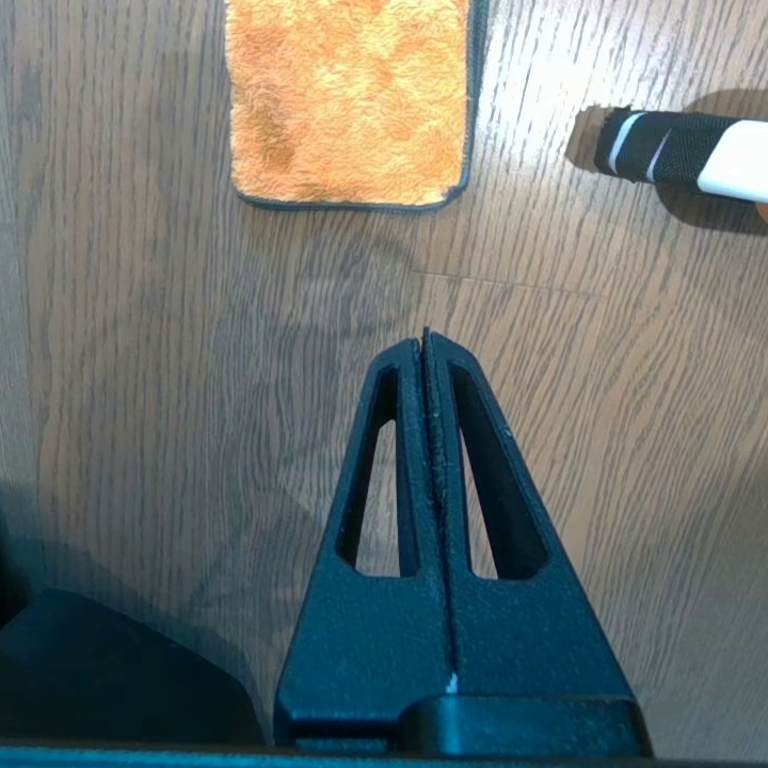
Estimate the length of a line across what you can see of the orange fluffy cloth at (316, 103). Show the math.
Actual span ≈ 13.1 cm
Edge pixels: (232, 103), (468, 103)
Apparent span = 468 − 232 = 236 px
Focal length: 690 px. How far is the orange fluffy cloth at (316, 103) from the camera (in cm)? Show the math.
Distance = focal length × actual span ÷ apparent span = 690 × 13.1 ÷ 236 = 38.3 cm
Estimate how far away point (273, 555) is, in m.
0.50
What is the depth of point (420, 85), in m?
0.37
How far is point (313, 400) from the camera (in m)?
0.45
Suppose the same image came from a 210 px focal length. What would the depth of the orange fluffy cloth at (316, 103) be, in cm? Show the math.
Distance = focal length × actual span ÷ apparent span = 210 × 13.1 ÷ 236 = 11.7 cm
